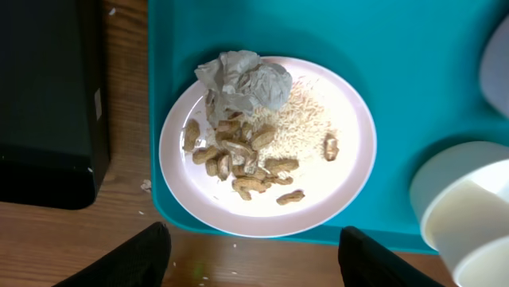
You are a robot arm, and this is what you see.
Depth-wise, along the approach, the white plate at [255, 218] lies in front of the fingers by 5.7 in.
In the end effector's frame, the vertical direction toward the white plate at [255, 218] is down.
